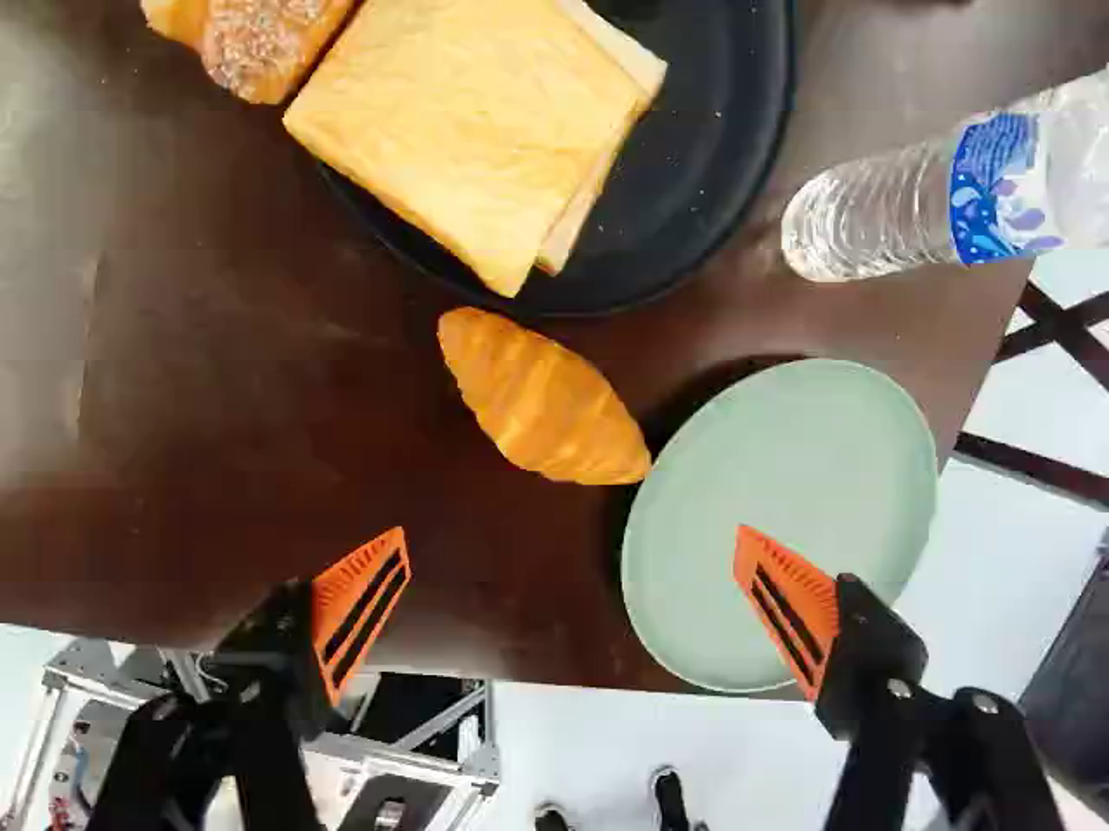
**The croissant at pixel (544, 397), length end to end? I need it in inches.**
Roughly 5.2 inches at its longest.

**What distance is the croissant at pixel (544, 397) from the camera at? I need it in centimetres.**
20.4 centimetres or so.

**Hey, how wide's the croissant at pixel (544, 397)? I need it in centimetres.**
Around 6.4 centimetres, I'd say.

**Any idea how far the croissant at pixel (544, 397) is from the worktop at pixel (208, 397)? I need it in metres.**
Roughly 0.170 metres.

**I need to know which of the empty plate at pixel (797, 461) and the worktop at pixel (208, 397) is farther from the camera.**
The empty plate.

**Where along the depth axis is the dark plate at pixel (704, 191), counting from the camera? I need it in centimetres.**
It's roughly 22.9 centimetres from the lens.

